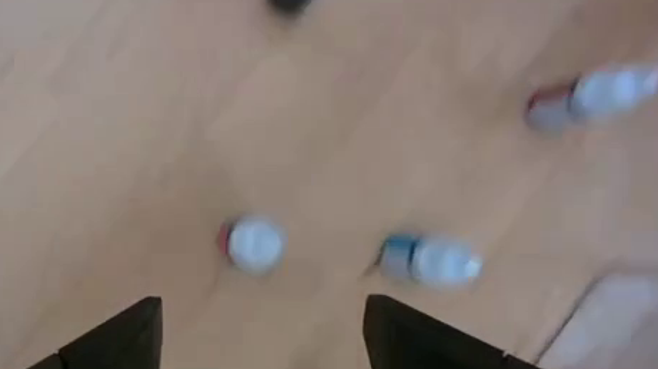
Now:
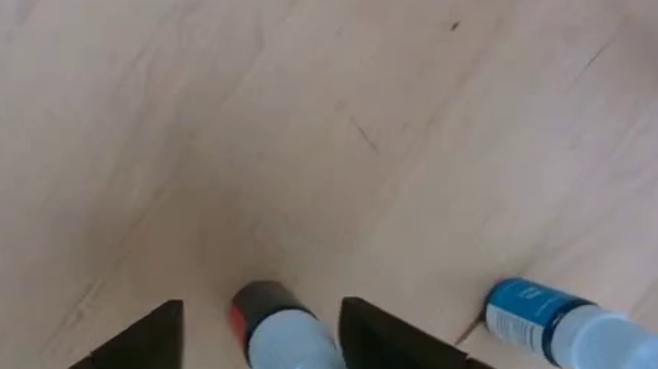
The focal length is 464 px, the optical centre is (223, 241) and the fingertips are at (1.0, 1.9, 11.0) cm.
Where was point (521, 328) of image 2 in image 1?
[398, 260]
